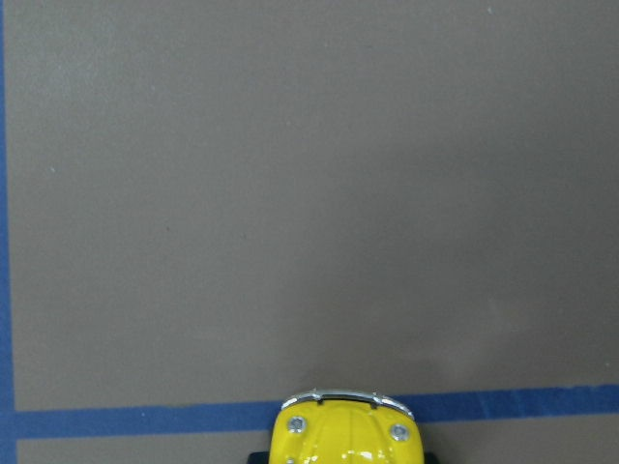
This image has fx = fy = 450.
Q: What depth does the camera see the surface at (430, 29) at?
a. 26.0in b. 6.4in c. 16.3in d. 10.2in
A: b.
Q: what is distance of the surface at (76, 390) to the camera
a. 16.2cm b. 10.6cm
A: a.
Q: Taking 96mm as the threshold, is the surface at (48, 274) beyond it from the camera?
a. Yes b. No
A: a.
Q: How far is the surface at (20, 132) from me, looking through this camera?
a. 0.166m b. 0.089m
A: a.
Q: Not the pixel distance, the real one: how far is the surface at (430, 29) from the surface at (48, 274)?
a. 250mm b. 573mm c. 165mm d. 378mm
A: c.
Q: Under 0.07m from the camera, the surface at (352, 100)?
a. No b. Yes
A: a.
